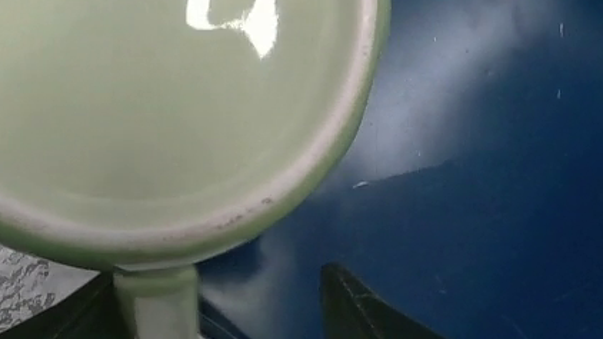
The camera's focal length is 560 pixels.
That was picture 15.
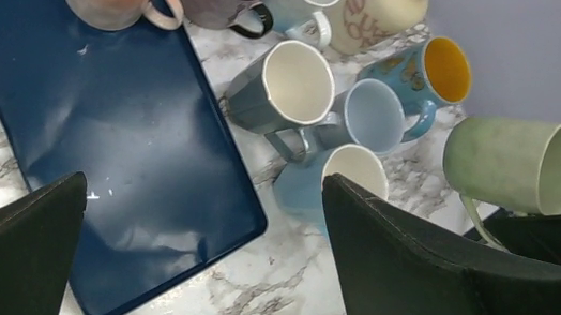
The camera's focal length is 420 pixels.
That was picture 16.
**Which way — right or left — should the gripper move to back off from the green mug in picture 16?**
left

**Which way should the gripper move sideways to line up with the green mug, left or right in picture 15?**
left

